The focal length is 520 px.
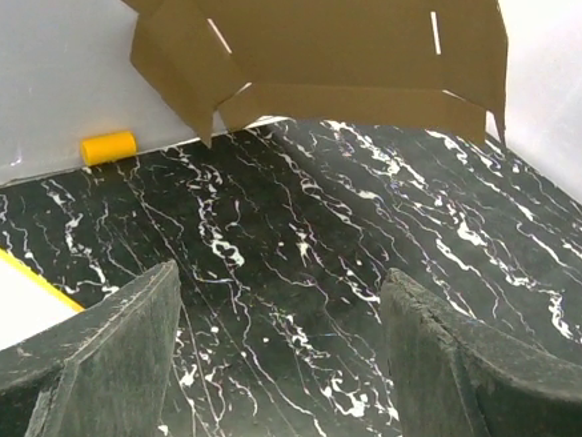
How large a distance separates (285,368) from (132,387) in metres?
0.386

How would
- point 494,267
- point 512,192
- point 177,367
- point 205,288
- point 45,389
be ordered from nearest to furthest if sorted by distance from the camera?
1. point 45,389
2. point 177,367
3. point 205,288
4. point 494,267
5. point 512,192

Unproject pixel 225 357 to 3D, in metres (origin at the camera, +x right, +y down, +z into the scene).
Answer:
(-0.059, 0.125, 0.470)

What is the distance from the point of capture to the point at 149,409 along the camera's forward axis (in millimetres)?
119

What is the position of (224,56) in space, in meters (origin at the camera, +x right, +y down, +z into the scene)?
(-0.081, -0.196, 0.628)

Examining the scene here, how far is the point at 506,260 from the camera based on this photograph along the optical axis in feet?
2.150

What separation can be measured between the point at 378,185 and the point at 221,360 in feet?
1.114

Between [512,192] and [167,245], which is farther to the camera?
[512,192]

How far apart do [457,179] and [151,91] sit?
1.445 ft

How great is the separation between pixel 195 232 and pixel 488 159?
0.490 meters

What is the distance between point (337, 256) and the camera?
59.2 centimetres

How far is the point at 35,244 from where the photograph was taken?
0.506 meters

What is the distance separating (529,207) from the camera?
2.459ft

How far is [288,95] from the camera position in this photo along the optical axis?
0.654 meters

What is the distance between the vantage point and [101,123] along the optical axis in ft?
1.980

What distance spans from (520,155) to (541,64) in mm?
145

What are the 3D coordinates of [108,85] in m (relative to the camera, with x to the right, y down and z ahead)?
(-0.205, -0.148, 0.579)

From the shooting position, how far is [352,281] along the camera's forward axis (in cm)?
57.0

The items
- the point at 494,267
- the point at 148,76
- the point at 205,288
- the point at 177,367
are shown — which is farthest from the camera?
the point at 494,267

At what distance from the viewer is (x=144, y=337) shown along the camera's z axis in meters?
0.113

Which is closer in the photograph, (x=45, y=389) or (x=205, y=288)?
(x=45, y=389)

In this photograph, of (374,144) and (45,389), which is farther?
(374,144)

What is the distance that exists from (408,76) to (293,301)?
25.1 centimetres
